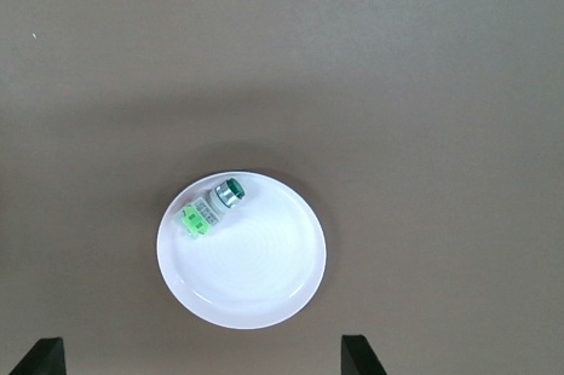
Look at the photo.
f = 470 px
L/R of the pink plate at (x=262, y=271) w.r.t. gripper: right
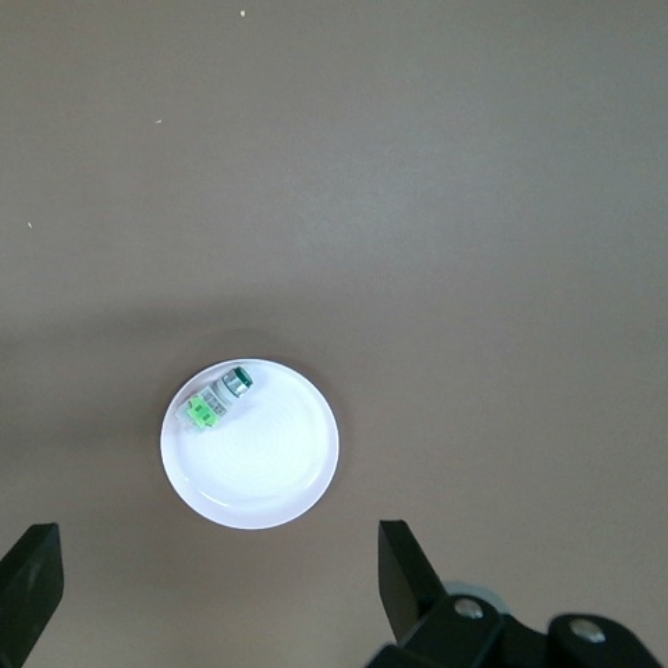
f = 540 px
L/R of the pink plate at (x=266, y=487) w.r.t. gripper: right
